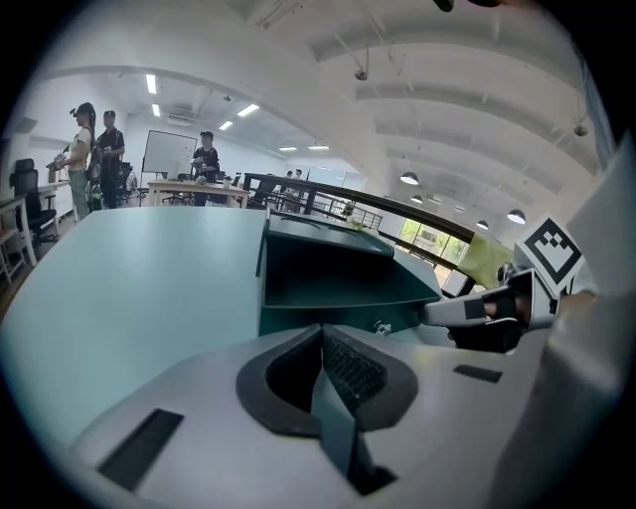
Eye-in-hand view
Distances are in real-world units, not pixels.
**How far is the spot at (190,348) located from the spot at (308,166)?**
5.84 m.

**Need depth of the spot at (432,158) from the camera.**
3.46 m.

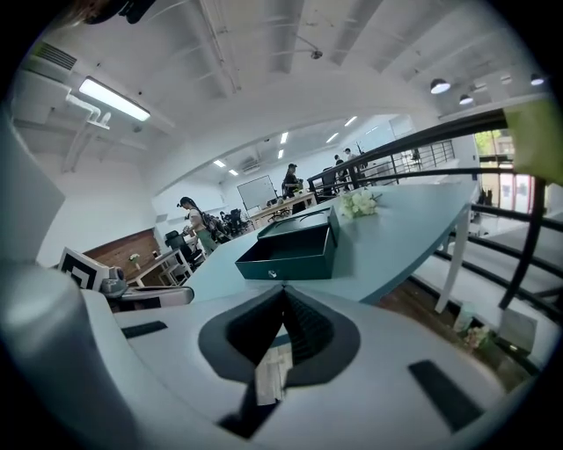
**How far is the spot at (202,116) located from the spot at (165,248)?**
3.10 m.

**Need depth of the spot at (165,248) from the camera.**
2.58 m.

